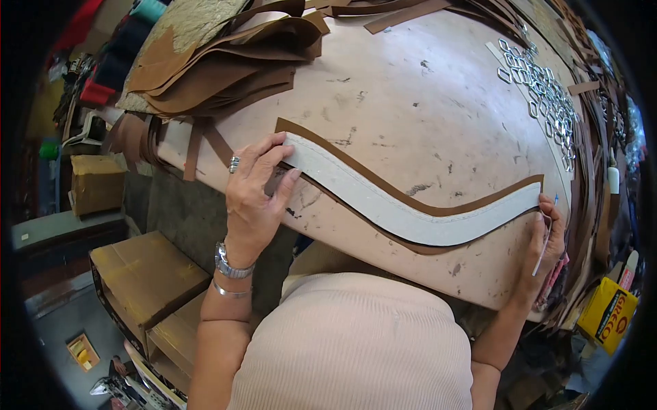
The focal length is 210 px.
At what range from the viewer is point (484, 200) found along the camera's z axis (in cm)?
20.0

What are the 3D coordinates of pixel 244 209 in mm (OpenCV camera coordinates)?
(-80, 2, 178)

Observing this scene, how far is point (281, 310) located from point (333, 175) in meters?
0.167

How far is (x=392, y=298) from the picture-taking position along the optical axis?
21.7 centimetres

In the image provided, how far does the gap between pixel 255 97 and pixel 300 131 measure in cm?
7.3

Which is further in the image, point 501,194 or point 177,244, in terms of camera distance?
point 177,244

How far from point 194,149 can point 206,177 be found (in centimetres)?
4.3

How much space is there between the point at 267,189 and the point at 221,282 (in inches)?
5.38

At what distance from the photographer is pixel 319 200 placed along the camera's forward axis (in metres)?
0.224

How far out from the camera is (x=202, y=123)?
22.1 cm

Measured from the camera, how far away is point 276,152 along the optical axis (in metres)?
0.192

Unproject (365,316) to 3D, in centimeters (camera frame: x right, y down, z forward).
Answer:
(3.4, 11.7, 20.2)

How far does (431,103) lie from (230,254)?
277 mm

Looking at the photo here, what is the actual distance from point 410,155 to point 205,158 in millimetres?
249

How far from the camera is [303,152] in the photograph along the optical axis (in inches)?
8.49

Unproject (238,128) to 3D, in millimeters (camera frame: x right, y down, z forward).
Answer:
(-113, -95, 221)

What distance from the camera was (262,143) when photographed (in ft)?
0.625

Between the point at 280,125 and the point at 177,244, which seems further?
the point at 177,244

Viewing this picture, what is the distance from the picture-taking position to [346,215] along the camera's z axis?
221mm

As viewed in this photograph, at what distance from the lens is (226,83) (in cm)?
17.6
